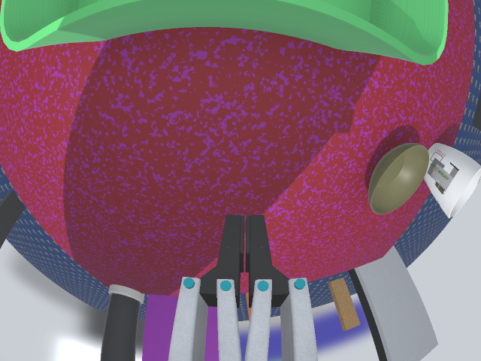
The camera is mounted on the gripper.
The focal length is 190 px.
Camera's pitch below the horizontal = 52 degrees
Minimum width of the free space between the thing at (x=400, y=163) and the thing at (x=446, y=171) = 0.026 m
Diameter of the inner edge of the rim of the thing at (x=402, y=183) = 0.092 m
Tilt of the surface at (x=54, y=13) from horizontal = 90 degrees
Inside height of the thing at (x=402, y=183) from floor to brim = 0.026 m
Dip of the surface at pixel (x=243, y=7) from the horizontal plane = 90 degrees
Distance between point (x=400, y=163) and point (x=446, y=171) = 0.068 m
